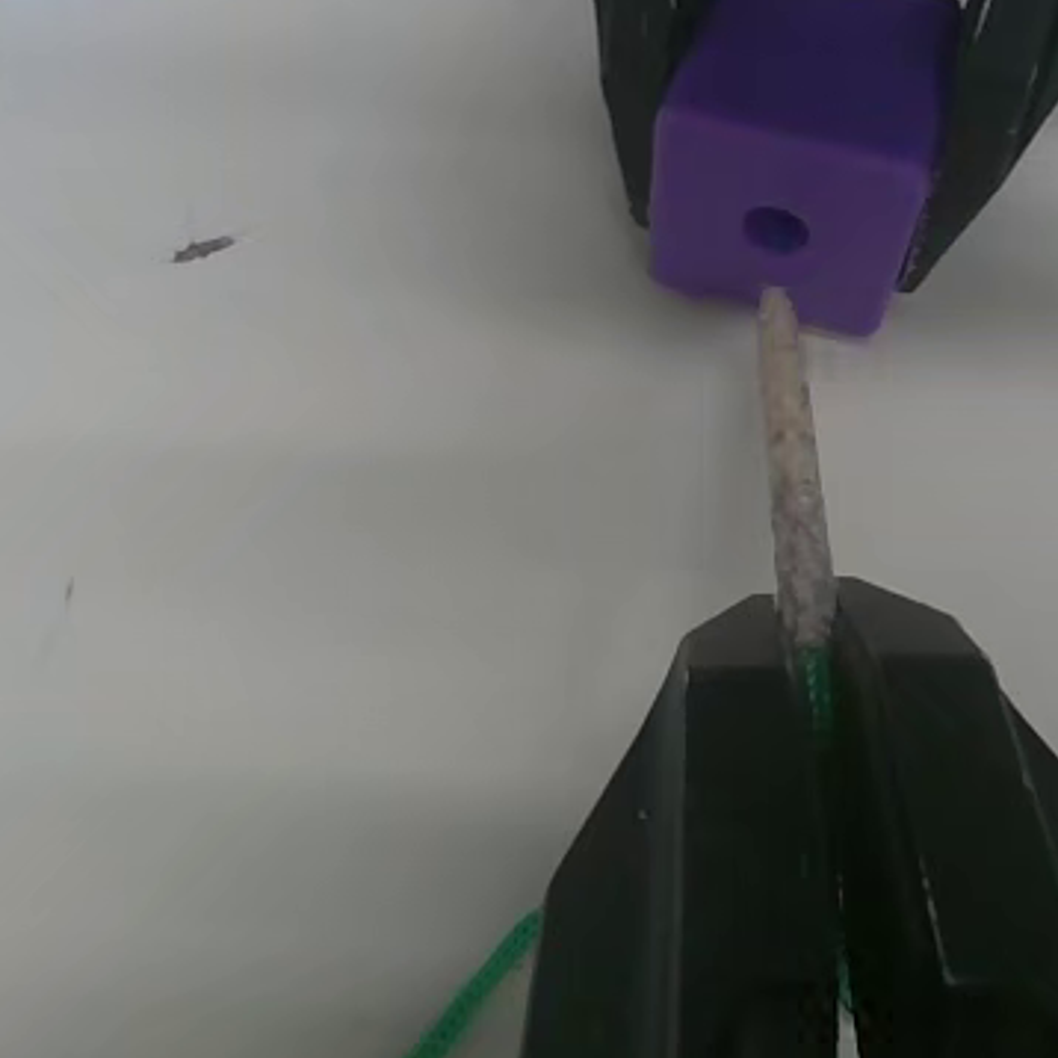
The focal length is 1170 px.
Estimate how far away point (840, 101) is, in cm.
12.1
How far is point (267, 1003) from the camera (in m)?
0.115
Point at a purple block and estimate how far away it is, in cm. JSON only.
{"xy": [799, 122], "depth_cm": 12.0}
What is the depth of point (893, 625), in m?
0.084
